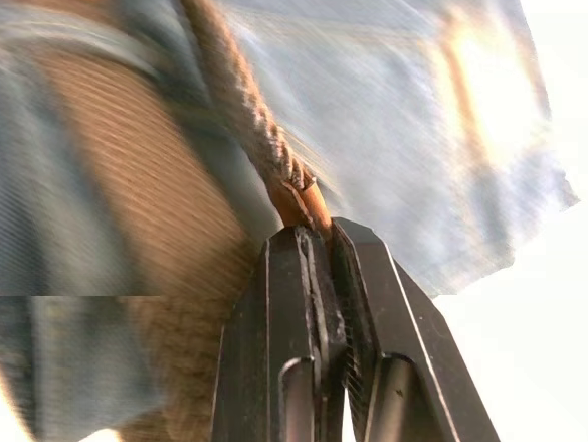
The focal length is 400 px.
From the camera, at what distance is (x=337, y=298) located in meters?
0.071

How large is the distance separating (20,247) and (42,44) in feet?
0.167

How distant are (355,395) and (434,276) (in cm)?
17.5

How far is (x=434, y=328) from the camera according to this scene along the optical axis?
62mm

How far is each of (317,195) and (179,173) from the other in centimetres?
3.6

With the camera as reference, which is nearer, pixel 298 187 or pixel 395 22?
pixel 298 187

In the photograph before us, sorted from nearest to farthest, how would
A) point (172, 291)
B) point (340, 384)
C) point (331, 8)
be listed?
1. point (340, 384)
2. point (172, 291)
3. point (331, 8)

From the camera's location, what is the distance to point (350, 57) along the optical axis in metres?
0.206

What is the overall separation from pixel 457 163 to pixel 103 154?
0.702 feet

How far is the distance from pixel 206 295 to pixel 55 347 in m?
0.042

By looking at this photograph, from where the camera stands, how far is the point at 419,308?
0.064m

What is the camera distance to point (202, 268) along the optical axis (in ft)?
0.290

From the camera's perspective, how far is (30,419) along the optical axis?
0.096m

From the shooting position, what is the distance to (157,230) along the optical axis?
3.50 inches

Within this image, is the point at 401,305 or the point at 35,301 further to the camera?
the point at 35,301

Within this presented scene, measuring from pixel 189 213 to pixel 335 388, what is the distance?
0.051m

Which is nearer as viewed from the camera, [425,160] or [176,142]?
[176,142]

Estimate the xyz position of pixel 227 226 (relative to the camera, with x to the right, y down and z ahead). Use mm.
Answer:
(-16, 1, 96)

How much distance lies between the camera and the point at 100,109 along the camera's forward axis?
99mm

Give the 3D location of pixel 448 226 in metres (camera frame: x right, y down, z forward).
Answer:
(0.092, 0.003, 0.236)

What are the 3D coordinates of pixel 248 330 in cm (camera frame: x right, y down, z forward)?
(-0.7, 1.7, 6.1)

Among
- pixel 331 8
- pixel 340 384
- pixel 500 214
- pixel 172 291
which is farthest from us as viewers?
pixel 500 214

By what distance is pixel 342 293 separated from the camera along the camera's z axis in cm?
7.1
